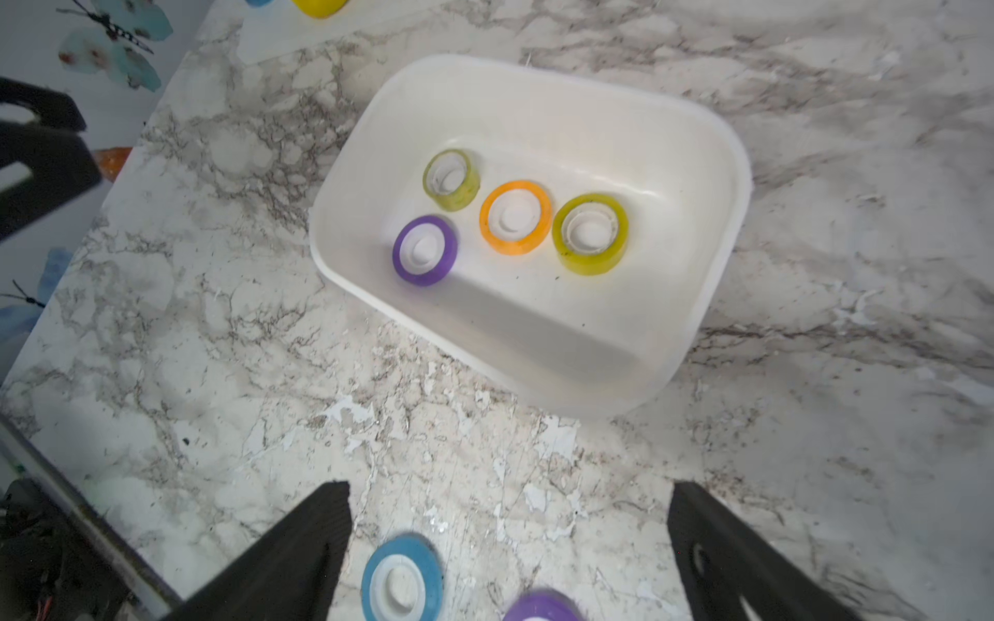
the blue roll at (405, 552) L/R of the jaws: left
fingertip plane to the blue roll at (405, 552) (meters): 0.070
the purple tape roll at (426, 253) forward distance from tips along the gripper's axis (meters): 0.204
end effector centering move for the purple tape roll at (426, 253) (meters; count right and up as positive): (-0.061, 0.000)
